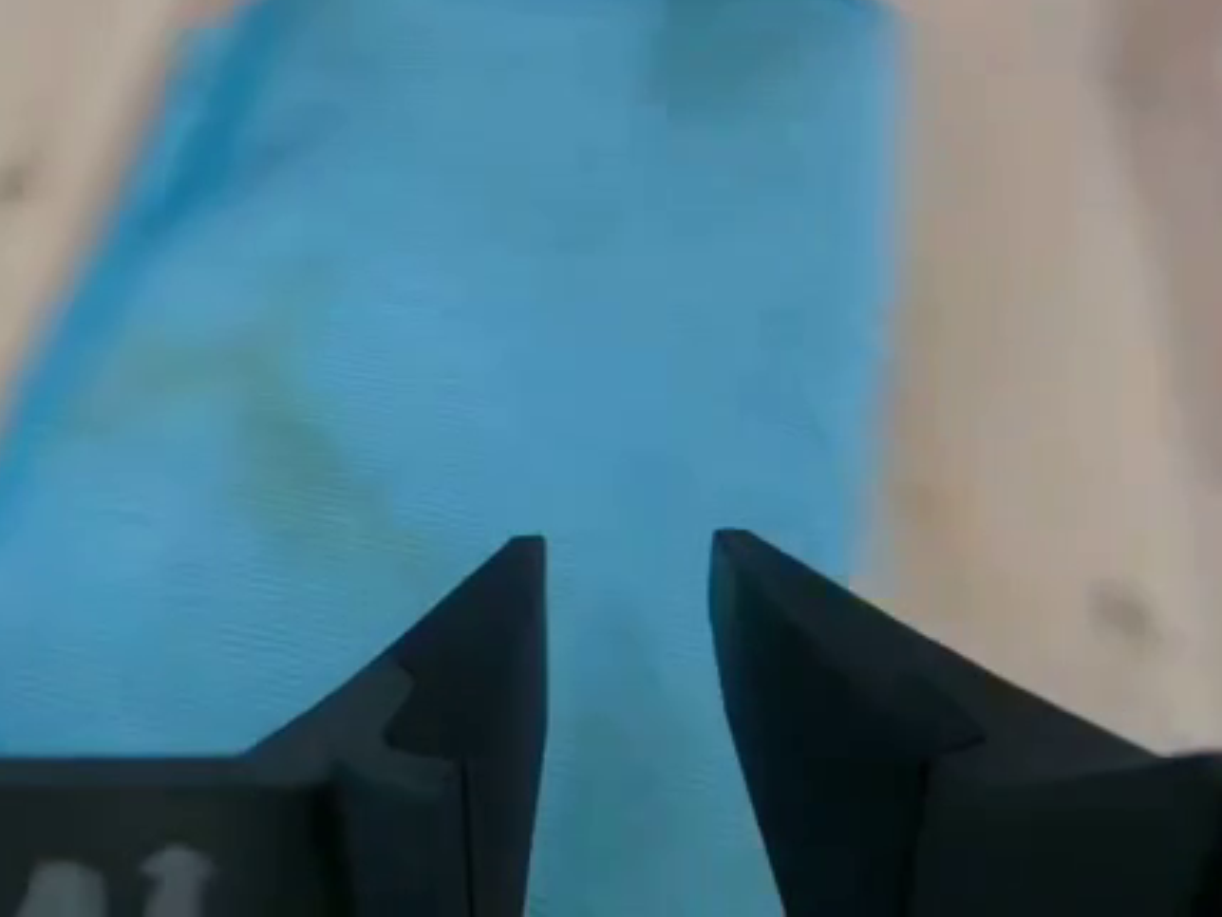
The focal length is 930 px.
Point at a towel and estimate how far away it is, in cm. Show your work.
Location: (477, 308)
Edges: (51, 322), (869, 485)
Span in the image = sqrt((869 - 51)**2 + (485 - 322)**2) = 834 px
Actual span ~ 15.9 cm
Depth = focal length * actual span / span in the image = 930 * 15.9 / 834 = 17.7 cm
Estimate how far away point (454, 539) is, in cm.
15.8
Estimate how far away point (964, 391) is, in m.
0.17
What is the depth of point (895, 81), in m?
0.21
